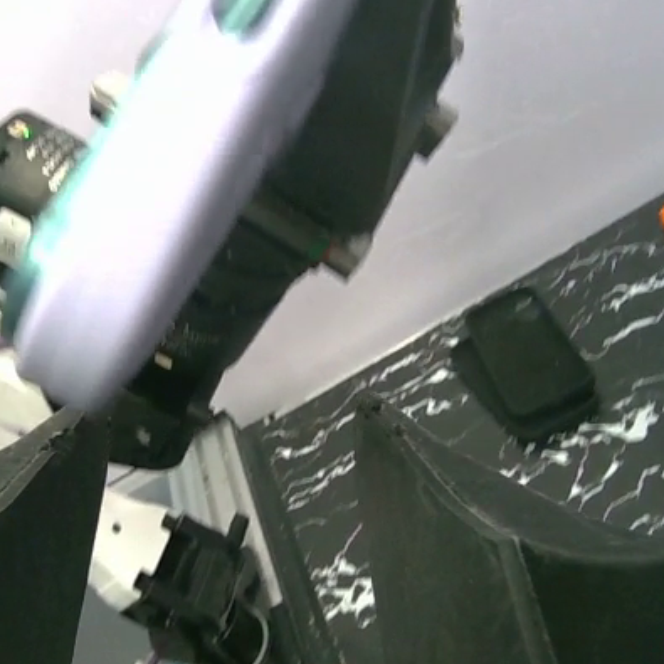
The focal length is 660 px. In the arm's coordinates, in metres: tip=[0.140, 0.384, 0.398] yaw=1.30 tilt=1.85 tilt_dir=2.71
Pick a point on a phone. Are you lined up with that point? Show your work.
Phone: at (137, 224)
Where the gripper would land if lowered straight down: below the image
Offset right in the image ≈ 0.025 m
Offset up in the image ≈ -0.056 m, after correcting for the viewing angle (in raw pixels, the point is above the landing spot)
Image right, in the arm's axes = (cos(yaw), sin(yaw)) = (cos(1.30), sin(1.30)) = (0.267, 0.964)
Image up, in the arm's axes = (-sin(yaw), cos(yaw)) = (-0.964, 0.267)
Move = offset right × image right + offset up × image up = 0.025 × (0.267, 0.964) + (-0.056) × (-0.964, 0.267) = (0.061, 0.009) m
Target = tip + move = (0.140, 0.384) + (0.061, 0.009) = (0.201, 0.393) m
Distance to move = √(0.061² + 0.009²) = 0.062 m
Lined up (within 0.02 m)? 0.062 ≥ 0.02, so no
